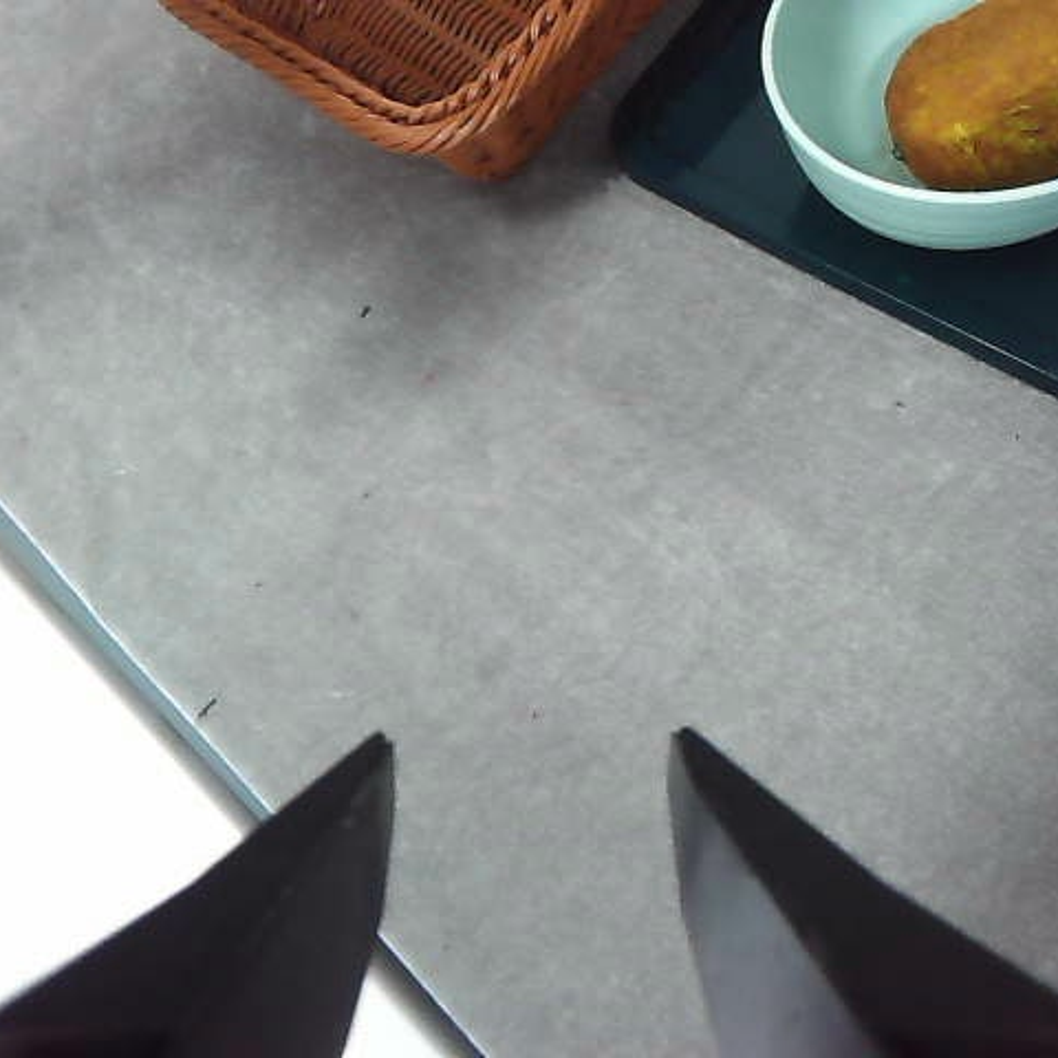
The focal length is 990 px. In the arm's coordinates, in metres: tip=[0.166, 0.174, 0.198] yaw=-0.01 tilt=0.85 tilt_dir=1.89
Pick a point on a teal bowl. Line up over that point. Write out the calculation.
Teal bowl: pixel (904, 210)
Where the gripper would land: (739, 884)
Gap right in the image ≈ 0.065 m
Gap up in the image ≈ 0.171 m
Image right, in the arm's axes = (cos(yaw), sin(yaw)) = (cos(-0.01), sin(-0.01)) = (1.000, -0.010)
Image up, in the arm's axes = (-sin(yaw), cos(yaw)) = (0.010, 1.000)
Move = gap right × image right + gap up × image up = 0.065 × (1.000, -0.010) + 0.171 × (0.010, 1.000) = (0.067, 0.170) m
Goal = tip + move = (0.166, 0.174) + (0.067, 0.170) = (0.233, 0.344) m
Distance to move = √(0.067² + 0.170²) = 0.183 m
Already lined up (within 0.02 m)? 0.183 ≥ 0.02, so no
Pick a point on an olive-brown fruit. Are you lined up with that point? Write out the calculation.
Olive-brown fruit: pixel (1021, 91)
Where the gripper would land: (739, 884)
Gap right in the image ≈ 0.101 m
Gap up in the image ≈ 0.204 m
Image right, in the arm's axes = (cos(yaw), sin(yaw)) = (cos(-0.01), sin(-0.01)) = (1.000, -0.010)
Image up, in the arm's axes = (-sin(yaw), cos(yaw)) = (0.010, 1.000)
Move = gap right × image right + gap up × image up = 0.101 × (1.000, -0.010) + 0.204 × (0.010, 1.000) = (0.103, 0.203) m
Goal = tip + move = (0.166, 0.174) + (0.103, 0.203) = (0.269, 0.377) m
Distance to move = √(0.103² + 0.203²) = 0.228 m
Lined up (within 0.02 m)? 0.228 ≥ 0.02, so no
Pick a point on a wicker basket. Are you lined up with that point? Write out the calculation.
Wicker basket: pixel (441, 69)
Where the gripper would land: (739, 884)
Gap right in the image ≈ -0.093 m
Gap up in the image ≈ 0.312 m
Image right, in the arm's axes = (cos(yaw), sin(yaw)) = (cos(-0.01), sin(-0.01)) = (1.000, -0.010)
Image up, in the arm's axes = (-sin(yaw), cos(yaw)) = (0.010, 1.000)
Move = gap right × image right + gap up × image up = -0.093 × (1.000, -0.010) + 0.312 × (0.010, 1.000) = (-0.090, 0.313) m
Goal = tip + move = (0.166, 0.174) + (-0.090, 0.313) = (0.076, 0.487) m
Distance to move = √((-0.090)² + 0.313²) = 0.326 m
Lined up (within 0.02 m)? 0.326 ≥ 0.02, so no
